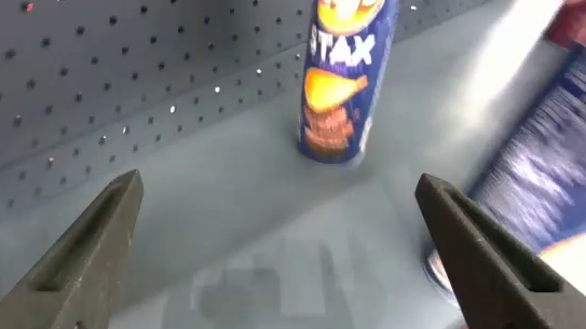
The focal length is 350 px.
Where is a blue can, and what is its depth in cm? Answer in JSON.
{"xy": [353, 23], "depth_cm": 22.3}
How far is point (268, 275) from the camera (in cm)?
28.1
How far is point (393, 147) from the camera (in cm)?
35.1
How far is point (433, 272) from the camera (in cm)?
26.9
